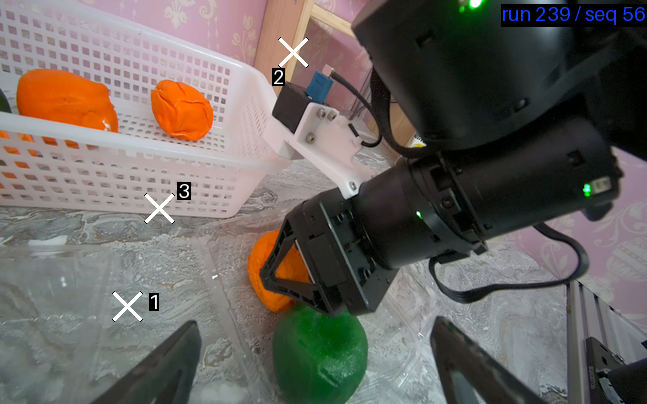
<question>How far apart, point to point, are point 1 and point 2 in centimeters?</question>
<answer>36.3</answer>
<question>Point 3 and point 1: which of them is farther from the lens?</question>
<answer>point 3</answer>
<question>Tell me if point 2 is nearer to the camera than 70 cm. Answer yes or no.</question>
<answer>yes</answer>
